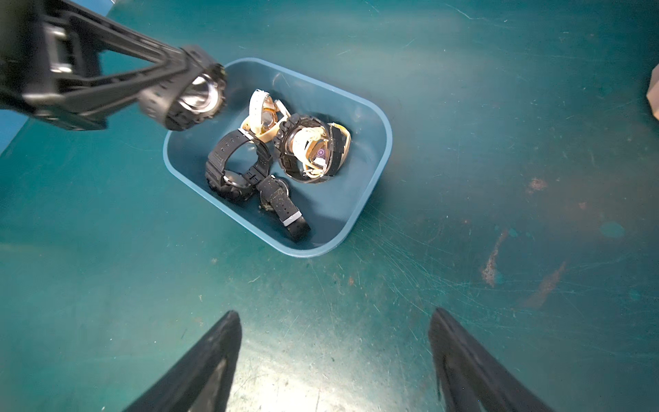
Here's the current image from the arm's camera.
measured fingertip distance to the blue-grey plastic storage box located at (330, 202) - 7.6 inches
